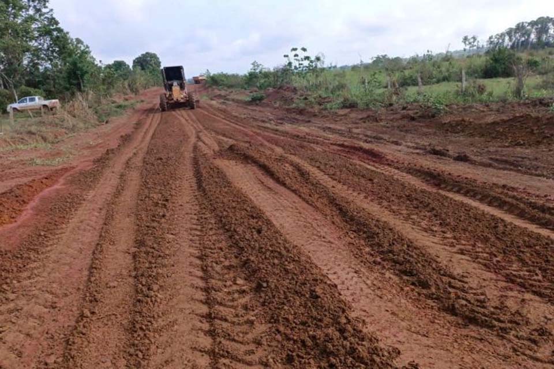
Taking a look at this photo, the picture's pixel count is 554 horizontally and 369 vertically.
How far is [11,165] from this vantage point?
10609 mm

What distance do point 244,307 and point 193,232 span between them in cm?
203

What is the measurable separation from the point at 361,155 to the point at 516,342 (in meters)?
6.94

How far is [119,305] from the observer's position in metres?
3.60

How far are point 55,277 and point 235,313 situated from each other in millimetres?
2301

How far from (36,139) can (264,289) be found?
1502cm

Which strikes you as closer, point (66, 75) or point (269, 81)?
point (66, 75)

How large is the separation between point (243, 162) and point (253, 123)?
796cm

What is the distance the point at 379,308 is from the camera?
338 centimetres

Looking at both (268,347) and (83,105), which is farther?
(83,105)

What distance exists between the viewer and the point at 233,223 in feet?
17.8

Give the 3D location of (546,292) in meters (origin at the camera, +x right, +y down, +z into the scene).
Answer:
(2.56, 1.03, 3.49)

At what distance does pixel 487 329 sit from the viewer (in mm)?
3055

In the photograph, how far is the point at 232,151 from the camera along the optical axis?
10.3 m

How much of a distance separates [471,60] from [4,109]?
3499 centimetres

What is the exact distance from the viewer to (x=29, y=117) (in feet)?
76.2

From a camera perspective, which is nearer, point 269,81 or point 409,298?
point 409,298

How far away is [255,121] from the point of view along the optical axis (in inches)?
688

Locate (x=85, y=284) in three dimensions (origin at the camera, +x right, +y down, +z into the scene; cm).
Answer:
(-208, 109, 401)

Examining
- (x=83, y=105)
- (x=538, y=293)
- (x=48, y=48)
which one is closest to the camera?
(x=538, y=293)

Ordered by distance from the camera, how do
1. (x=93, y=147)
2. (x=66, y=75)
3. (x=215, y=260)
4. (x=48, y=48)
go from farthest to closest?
1. (x=48, y=48)
2. (x=66, y=75)
3. (x=93, y=147)
4. (x=215, y=260)

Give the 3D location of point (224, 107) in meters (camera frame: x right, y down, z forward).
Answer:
(-3.63, -5.30, 25.30)

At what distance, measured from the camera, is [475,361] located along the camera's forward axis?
2.72 meters
